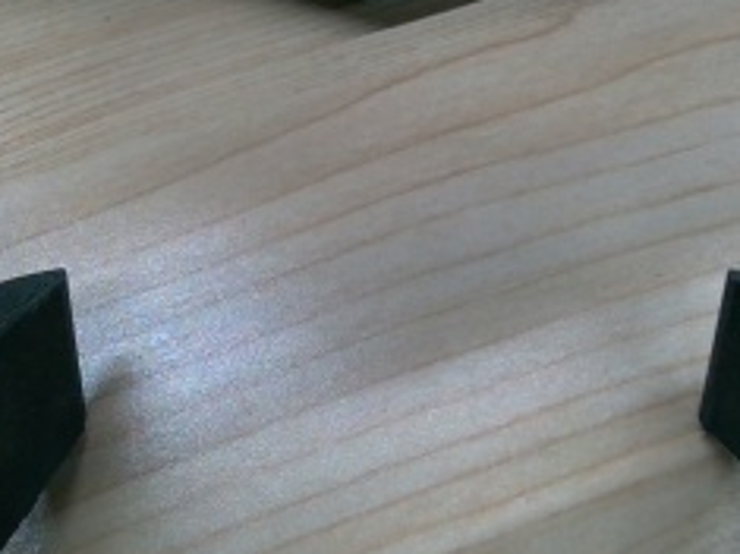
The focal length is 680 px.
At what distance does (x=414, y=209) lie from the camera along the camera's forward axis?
14.5 centimetres

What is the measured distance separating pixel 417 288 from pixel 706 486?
6.1 centimetres

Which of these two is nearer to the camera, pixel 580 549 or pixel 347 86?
pixel 580 549

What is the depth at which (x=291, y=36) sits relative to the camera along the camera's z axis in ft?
0.549

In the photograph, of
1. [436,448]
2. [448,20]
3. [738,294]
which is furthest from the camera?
[448,20]

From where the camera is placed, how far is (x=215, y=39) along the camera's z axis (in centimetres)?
16.6

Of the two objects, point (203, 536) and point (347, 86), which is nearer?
point (203, 536)

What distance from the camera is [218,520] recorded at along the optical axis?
0.374ft

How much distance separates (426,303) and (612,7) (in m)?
0.098

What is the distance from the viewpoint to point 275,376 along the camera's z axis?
126 mm

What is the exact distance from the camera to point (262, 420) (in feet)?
0.401

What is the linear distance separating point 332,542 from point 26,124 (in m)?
0.115

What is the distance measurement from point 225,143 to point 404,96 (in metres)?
0.043

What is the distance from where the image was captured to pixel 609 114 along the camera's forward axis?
157 mm

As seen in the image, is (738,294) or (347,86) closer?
(738,294)

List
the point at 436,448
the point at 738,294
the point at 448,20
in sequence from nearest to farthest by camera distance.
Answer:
the point at 738,294
the point at 436,448
the point at 448,20

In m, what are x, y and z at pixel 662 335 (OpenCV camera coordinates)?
(0.055, 0.011, 0.134)

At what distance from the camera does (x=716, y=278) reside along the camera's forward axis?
0.140m

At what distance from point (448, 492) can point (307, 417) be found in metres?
0.028

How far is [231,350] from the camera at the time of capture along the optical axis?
0.128 meters

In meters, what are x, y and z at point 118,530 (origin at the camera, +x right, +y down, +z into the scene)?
(-0.042, 0.042, 0.111)

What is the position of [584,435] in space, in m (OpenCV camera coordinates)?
(0.038, 0.028, 0.125)

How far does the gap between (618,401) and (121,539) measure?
9.1 cm
